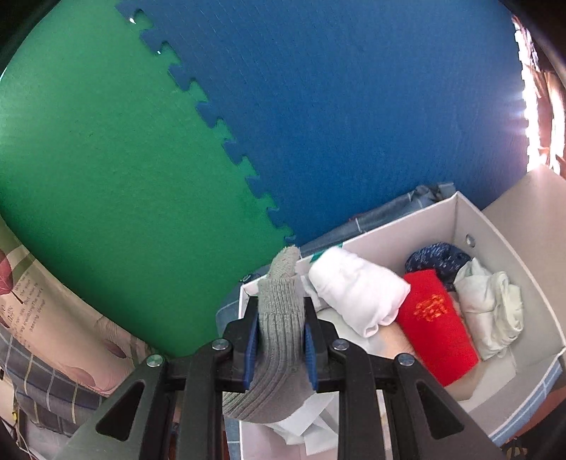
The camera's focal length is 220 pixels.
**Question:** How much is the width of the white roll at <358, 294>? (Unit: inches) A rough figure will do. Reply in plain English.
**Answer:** To grasp the white roll at <358, 294>, the gripper must open about 2 in.

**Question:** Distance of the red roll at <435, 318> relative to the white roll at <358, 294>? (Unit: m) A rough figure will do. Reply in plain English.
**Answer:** Going straight from the white roll at <358, 294> to the red roll at <435, 318> covers 0.08 m.

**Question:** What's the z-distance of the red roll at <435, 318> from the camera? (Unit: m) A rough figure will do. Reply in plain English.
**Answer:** The red roll at <435, 318> is at a depth of 0.15 m.

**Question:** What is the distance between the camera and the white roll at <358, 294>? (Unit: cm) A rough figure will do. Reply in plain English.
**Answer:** The white roll at <358, 294> has a depth from the camera of 18 cm.

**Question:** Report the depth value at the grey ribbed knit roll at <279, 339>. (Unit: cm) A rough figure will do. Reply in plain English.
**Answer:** Relative to the camera, the grey ribbed knit roll at <279, 339> sits at a depth of 9 cm.

